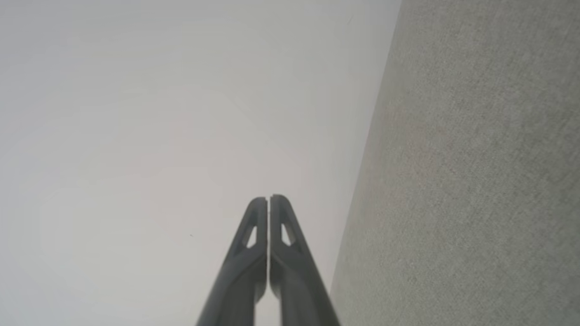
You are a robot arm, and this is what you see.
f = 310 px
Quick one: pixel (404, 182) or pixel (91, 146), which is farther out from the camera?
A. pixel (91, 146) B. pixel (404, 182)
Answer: A
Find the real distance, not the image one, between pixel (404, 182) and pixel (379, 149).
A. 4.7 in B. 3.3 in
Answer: B
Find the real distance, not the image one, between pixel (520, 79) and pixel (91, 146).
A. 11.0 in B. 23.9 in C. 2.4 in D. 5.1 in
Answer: B
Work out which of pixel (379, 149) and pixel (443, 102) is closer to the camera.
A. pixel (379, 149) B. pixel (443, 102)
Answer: B
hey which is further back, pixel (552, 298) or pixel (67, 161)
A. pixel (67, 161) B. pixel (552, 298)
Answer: A
